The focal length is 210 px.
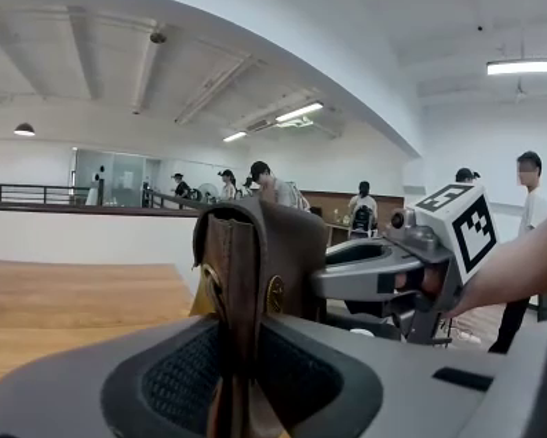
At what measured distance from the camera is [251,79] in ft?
11.770

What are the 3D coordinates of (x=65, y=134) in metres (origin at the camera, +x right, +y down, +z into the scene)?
(-5.213, -2.169, 3.436)

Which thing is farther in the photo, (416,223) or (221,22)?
(221,22)

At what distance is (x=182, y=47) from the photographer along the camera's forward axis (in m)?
2.682

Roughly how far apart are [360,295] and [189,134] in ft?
20.688

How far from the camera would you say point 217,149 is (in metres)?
5.857

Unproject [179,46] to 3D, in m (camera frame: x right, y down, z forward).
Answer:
(-1.478, -2.970, 2.638)

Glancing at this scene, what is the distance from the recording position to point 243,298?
3.69 inches

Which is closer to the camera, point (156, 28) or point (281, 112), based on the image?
point (156, 28)

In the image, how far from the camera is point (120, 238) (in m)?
0.765

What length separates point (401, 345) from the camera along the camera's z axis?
0.211 ft

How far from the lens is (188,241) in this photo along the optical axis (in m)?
0.982

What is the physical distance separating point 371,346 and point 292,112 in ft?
14.829

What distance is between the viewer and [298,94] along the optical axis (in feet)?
13.022

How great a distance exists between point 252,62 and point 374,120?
6.910ft

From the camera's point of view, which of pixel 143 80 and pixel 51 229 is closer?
pixel 51 229

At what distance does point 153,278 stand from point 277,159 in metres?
5.757

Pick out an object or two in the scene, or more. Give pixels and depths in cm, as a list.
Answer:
- brown leather strap (239, 267): 9.3 cm
